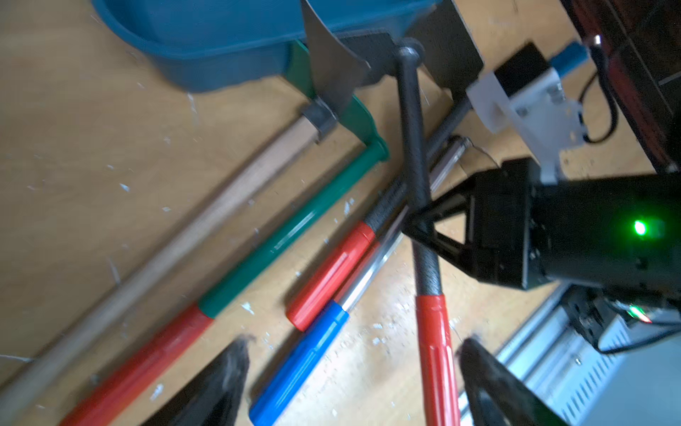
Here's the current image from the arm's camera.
How deep is the red grip near (332, 274) relative to the fingertips, in the gripper's pointing direction (mm)? Answer in a sentence.
For the fingertips to be even with the red grip near (332, 274), the arm must advance 120 mm.
Lateral offset, tool tip to the blue grip near (306, 355) (mm)? Answer in a sentence.
The off-center distance of the blue grip near (306, 355) from the gripper centerline is 36 mm left.
Do the fingers need to come up or go down in the wrist cam's view to aim at the blue grip near (306, 355)? Answer in a sentence.
To line up on the blue grip near (306, 355), the camera view shows the gripper should go down.
Lateral shift needed to align the end effector with the red plastic handle near (117, 392) (mm)? Answer in a sentence.
Compared with the fingertips, the red plastic handle near (117, 392) sits off to the side by 176 mm left.
Find the left/right offset of the red grip near (332, 274) relative to the tips of the gripper. (Unit: mm) Answer in a sentence.
The side-to-side move that centers the gripper on the red grip near (332, 274) is 13 mm left.
Tell me how much farther the gripper must advance to line up with the blue grip near (306, 355). (Unit: mm) Answer in a sentence.
Along where the gripper points, the separation between its tips and the blue grip near (306, 355) is 76 mm.
